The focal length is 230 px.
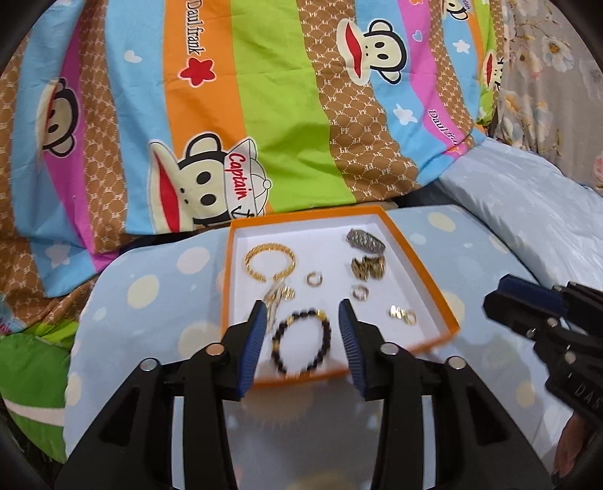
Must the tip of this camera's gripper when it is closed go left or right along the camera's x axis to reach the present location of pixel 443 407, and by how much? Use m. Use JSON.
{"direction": "right", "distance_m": 0.047}

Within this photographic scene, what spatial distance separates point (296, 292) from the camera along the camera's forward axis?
242 millimetres

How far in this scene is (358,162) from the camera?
391 millimetres

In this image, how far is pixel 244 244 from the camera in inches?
11.59

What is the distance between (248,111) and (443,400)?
42.8 centimetres

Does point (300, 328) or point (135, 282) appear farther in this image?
point (135, 282)

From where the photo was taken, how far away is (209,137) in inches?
13.23

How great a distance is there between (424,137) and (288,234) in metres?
0.390

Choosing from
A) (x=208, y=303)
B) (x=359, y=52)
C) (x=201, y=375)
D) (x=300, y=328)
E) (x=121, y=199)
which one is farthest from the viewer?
(x=359, y=52)

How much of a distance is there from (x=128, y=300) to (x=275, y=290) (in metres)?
0.194

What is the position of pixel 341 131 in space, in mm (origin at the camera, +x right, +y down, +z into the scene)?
(74, -210, 388)

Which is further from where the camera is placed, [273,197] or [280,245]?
[273,197]

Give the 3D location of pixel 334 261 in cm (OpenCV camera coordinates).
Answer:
(4.0, 1.9, 27.4)

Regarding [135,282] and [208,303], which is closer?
[208,303]

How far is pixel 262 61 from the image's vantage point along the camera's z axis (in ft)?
1.086

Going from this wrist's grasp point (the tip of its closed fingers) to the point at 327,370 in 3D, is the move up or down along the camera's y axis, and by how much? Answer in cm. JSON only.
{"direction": "down", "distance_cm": 7.1}

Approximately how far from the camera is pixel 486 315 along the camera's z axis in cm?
10.1

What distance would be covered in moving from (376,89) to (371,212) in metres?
0.317

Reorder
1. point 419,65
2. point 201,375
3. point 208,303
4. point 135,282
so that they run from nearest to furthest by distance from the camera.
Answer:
point 201,375 → point 208,303 → point 135,282 → point 419,65

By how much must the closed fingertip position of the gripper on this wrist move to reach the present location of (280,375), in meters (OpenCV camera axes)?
(-0.017, 0.075, 0.043)

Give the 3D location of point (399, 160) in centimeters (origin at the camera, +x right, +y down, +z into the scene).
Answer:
(18.3, -15.9, 38.7)

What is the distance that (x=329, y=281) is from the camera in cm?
25.2

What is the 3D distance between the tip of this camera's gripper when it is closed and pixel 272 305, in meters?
0.099

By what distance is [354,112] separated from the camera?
1.271ft

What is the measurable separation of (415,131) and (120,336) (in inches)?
25.08

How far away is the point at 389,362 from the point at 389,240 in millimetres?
242

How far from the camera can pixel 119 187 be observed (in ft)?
1.055
